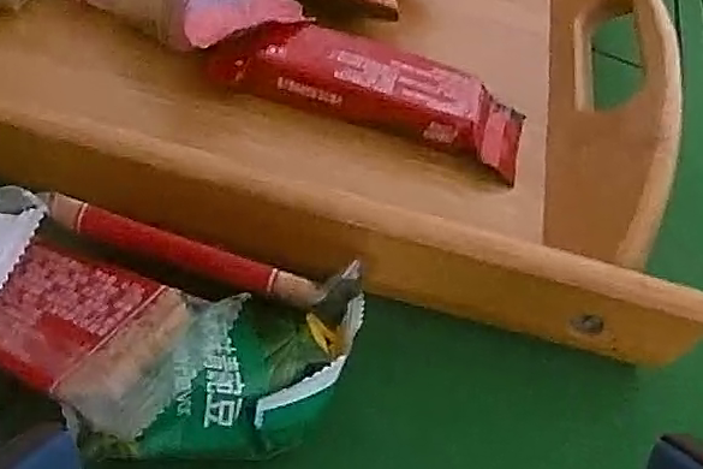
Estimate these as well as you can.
If you read the image row by row starting at the top edge, which of the green packet near column 231, row 385 or the red packet near column 75, row 307 comes up first?
the red packet
Sweeping across the image from its right edge, which of the long red bar near column 375, row 84 or the green packet near column 231, row 385 would the gripper draw level with first?
the long red bar
If a banner gradually covered the image from the bottom up, which of the red packet near column 75, row 307 or the long red bar near column 375, row 84 would be hidden first?
the red packet
Does a band rising from the image's bottom edge touch the green packet near column 231, row 385 before it touches the long red bar near column 375, row 84?
yes
For a time-of-flight sensor at the lens, would the long red bar near column 375, row 84 or the green packet near column 231, row 385 return its echo earlier? Answer the green packet near column 231, row 385 or the long red bar near column 375, row 84.
the green packet
Splitting the photo down the middle, which half would be wrong to throw away if the green packet near column 231, row 385 is needed, left or right?
left
